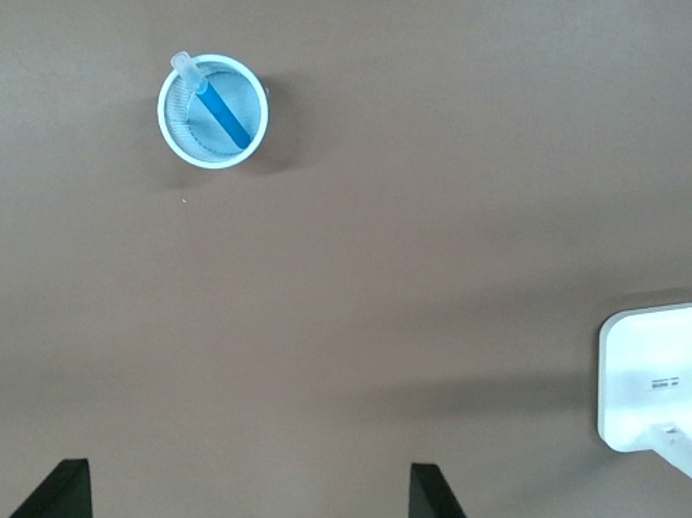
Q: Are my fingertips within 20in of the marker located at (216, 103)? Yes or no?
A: Yes.
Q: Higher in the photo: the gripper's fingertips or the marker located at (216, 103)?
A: The marker located at (216, 103).
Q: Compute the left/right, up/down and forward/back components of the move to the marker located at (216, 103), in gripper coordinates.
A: 1.9in to the left, 6.8in up, 12.7in forward.
